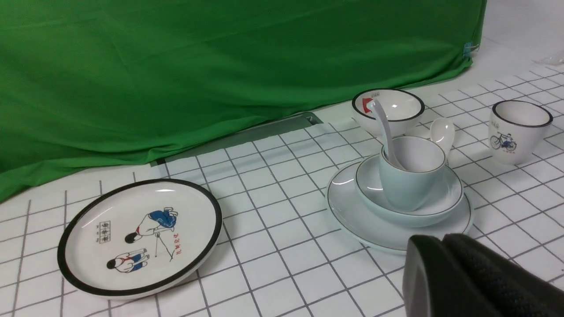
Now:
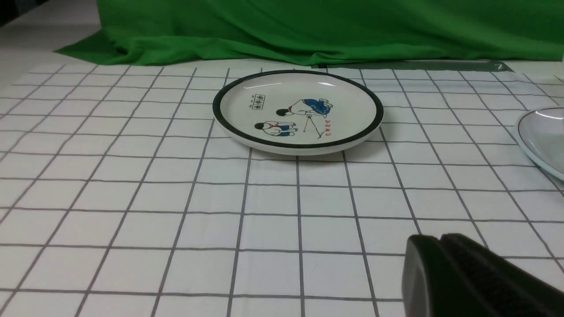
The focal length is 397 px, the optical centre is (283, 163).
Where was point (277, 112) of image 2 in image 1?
[126, 239]
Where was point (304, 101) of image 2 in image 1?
[150, 216]
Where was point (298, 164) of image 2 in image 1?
[157, 298]
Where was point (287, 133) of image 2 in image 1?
[140, 264]
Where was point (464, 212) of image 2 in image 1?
[299, 299]
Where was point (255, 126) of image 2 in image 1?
[107, 265]
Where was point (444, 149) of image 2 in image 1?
[278, 232]
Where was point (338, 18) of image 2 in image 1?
[162, 113]
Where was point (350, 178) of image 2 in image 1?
[206, 296]
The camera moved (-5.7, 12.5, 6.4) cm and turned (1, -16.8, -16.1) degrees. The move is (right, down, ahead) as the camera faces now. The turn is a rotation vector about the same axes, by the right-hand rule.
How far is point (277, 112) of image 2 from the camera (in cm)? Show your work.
Match in image 1: (126, 239)
Lens distortion: small
With the camera's turn undone = (126, 239) rotated by (-1, 16.8, 16.1) degrees = (234, 213)
Parallax in y = 213 - 112 = 101 px
Pixels from centre = 213 - 163 = 50 px
Depth = (focal length · move down - pixels from centre · move ahead) / parallax = (397 · 12.5 - 50 · 6.4) / 101 = (4962.5 - 320) / 101 = 4642.5 / 101 = 46.0 cm
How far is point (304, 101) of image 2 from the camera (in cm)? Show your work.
Match in image 1: (150, 216)
Lens distortion: small
With the camera's turn undone = (150, 216) rotated by (-1, 16.8, 16.1) degrees = (260, 199)
Parallax in y = 199 - 101 = 98 px
Pixels from centre = 199 - 163 = 36 px
Depth = (focal length · move down - pixels from centre · move ahead) / parallax = (397 · 12.5 - 36 · 6.4) / 98 = (4962.5 - 230.4) / 98 = 4732.1 / 98 = 48.3 cm
